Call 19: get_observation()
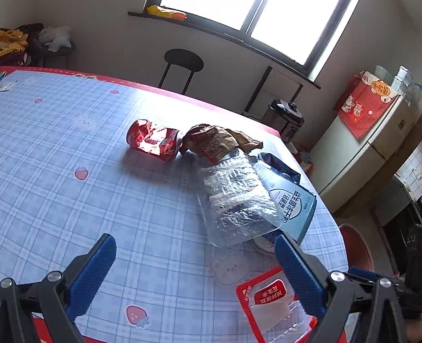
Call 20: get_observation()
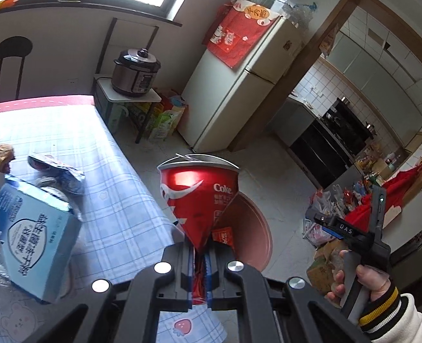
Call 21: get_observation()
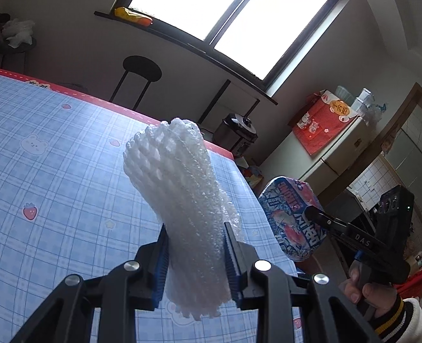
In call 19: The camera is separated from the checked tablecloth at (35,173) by 23.4 cm.
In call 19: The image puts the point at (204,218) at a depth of 29.7 cm.
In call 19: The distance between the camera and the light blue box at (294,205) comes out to 30.9 cm.
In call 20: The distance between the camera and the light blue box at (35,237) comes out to 14.8 cm.
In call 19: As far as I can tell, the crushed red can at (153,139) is 35.8 cm from the camera.
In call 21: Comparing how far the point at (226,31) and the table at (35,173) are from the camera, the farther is the point at (226,31).
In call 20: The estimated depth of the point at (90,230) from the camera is 26.0 cm.
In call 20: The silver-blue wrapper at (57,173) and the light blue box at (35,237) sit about 11.2 cm from each other.
